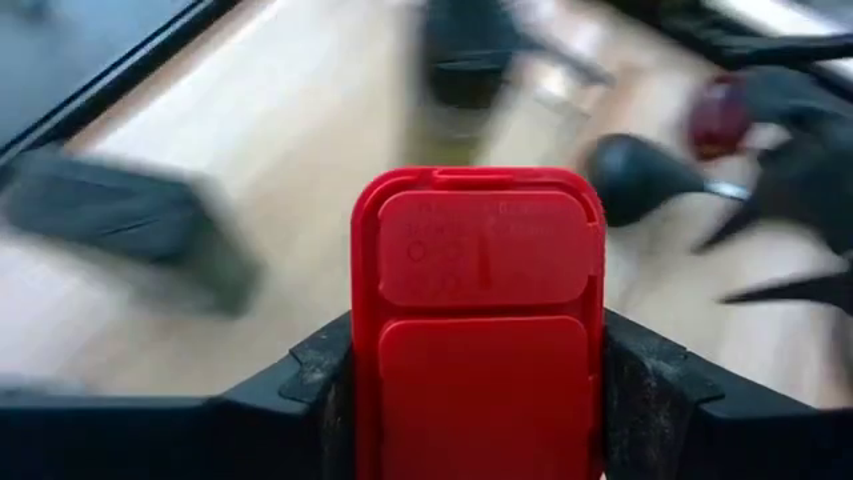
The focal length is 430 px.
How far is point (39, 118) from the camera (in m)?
0.37
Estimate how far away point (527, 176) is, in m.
0.08
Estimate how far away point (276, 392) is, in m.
0.06
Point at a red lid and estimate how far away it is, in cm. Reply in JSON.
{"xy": [476, 254], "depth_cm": 7.8}
